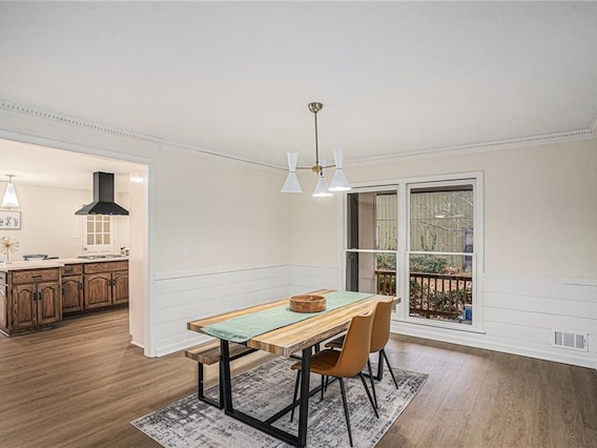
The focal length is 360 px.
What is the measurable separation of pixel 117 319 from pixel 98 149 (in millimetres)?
3437

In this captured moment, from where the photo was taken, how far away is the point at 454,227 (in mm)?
4556

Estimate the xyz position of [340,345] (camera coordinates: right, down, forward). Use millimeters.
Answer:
(381, 1110, 3264)

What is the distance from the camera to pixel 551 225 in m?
3.85

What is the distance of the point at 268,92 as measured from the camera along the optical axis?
266 cm

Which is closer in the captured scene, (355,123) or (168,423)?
(168,423)

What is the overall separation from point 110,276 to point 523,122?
6.76 metres

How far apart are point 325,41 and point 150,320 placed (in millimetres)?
3456

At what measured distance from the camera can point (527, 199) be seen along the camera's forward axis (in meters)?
3.99

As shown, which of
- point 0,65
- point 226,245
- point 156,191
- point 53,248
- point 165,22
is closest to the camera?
point 165,22

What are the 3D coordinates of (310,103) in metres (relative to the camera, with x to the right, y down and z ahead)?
(0.10, -0.97, 2.89)

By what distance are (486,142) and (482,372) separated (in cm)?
254

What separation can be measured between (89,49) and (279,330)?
2.04 meters

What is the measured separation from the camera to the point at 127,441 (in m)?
2.44

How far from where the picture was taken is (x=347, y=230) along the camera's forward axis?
5.44 metres

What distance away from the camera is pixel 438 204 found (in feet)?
15.3

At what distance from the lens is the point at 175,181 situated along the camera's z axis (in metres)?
4.29

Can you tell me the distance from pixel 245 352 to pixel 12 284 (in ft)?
13.3

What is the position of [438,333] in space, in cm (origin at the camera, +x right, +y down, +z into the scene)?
(182, 142, 460)

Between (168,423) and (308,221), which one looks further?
(308,221)

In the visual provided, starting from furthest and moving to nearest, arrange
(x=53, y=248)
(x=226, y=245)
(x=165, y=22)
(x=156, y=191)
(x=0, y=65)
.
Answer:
(x=53, y=248) > (x=226, y=245) > (x=156, y=191) > (x=0, y=65) > (x=165, y=22)

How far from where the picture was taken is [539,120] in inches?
131

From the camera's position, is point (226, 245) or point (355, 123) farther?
point (226, 245)
